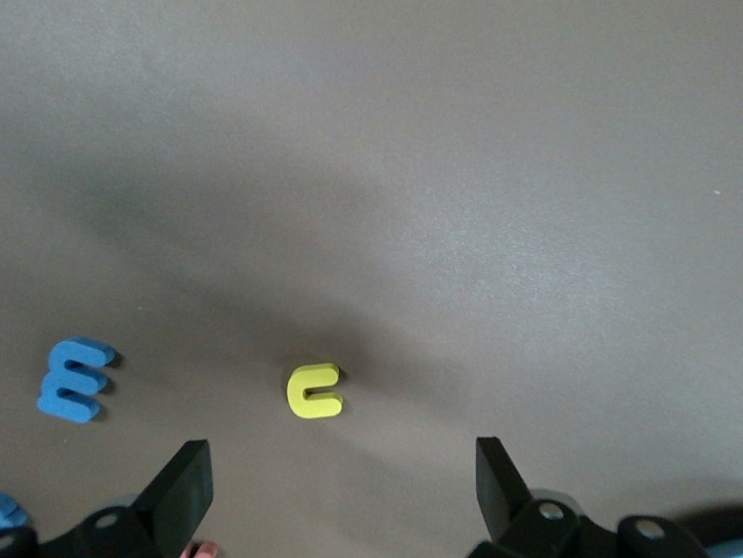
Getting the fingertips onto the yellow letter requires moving 2 centimetres left, 0 centimetres up and 5 centimetres forward.
